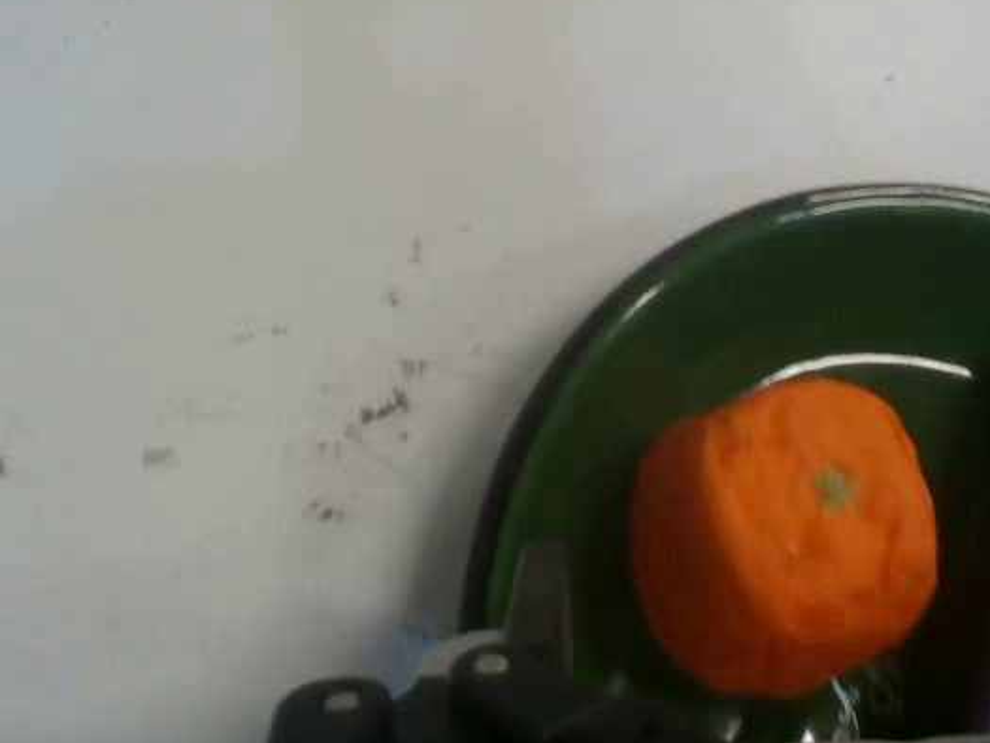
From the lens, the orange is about 22.2cm away.
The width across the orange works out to 6.5cm.
